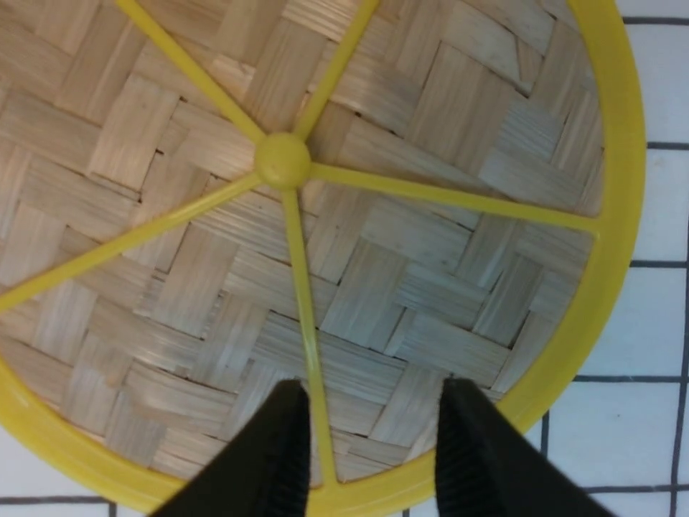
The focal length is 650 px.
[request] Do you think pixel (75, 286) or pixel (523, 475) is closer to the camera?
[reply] pixel (523, 475)
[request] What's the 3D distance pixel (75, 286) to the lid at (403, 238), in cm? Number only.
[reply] 9.1
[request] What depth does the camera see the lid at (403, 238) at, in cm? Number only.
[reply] 18.0
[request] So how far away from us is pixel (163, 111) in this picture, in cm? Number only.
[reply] 17.2
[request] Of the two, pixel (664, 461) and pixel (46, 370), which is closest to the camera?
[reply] pixel (46, 370)
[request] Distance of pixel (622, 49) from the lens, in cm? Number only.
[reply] 19.4
